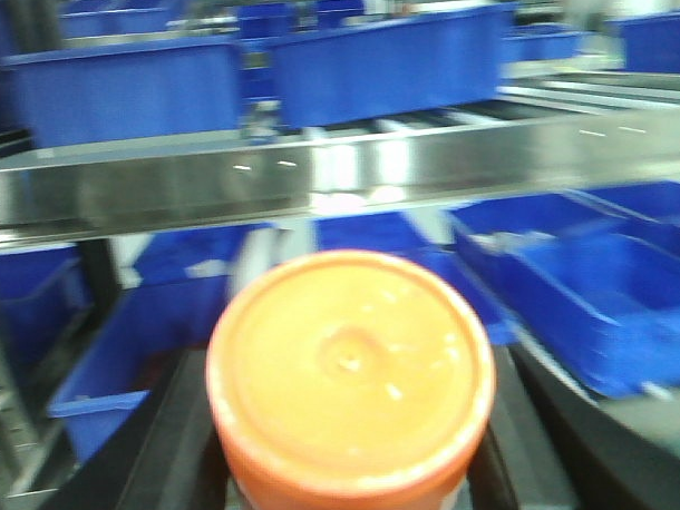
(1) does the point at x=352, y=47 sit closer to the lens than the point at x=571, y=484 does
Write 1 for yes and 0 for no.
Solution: 0
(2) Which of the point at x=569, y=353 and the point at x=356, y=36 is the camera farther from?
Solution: The point at x=569, y=353.
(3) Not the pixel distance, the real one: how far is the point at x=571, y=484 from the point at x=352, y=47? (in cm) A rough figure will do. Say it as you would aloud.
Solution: Ninety-nine centimetres.
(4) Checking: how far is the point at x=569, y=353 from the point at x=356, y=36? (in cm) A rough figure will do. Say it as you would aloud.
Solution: Eighty-one centimetres.
